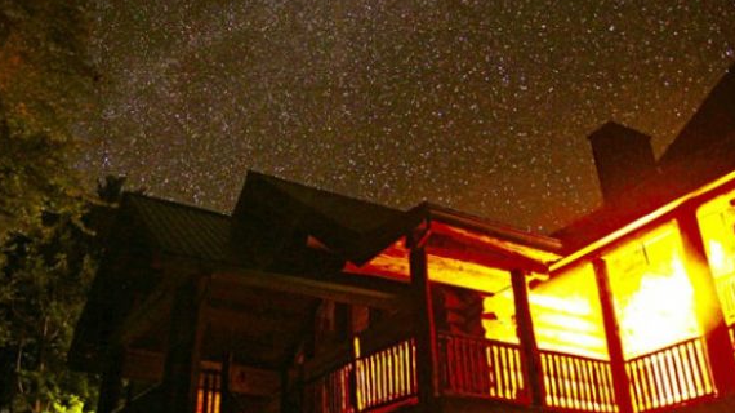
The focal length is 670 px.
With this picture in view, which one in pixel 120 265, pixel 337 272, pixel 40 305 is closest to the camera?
pixel 337 272

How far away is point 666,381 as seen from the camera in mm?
11631

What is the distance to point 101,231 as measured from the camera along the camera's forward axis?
35444 millimetres

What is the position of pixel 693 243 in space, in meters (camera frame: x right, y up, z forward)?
(5.49, -0.62, 11.22)

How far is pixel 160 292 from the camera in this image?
1400cm

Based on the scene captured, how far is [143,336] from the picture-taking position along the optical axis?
16608mm

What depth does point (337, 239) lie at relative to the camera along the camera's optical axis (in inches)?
515

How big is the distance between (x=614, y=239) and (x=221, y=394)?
8303mm

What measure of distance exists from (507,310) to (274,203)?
6191mm

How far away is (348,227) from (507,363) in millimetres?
4107

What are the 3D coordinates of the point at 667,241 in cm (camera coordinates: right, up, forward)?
(606, -72, 1347)

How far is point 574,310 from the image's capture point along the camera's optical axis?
1455 cm

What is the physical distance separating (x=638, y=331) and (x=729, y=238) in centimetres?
274

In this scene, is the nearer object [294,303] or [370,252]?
[370,252]

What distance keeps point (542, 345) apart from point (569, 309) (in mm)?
1060

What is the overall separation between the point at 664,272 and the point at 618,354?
8.85ft

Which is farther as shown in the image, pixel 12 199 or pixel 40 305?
pixel 40 305

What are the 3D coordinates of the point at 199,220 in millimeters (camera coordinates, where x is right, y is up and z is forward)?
(-4173, -333, 16546)

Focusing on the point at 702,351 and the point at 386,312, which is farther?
the point at 386,312

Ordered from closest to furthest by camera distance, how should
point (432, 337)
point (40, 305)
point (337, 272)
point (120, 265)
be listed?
point (432, 337) → point (337, 272) → point (120, 265) → point (40, 305)

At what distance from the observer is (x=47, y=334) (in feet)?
96.1

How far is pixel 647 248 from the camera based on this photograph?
13785 millimetres

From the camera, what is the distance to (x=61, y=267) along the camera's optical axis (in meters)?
30.3
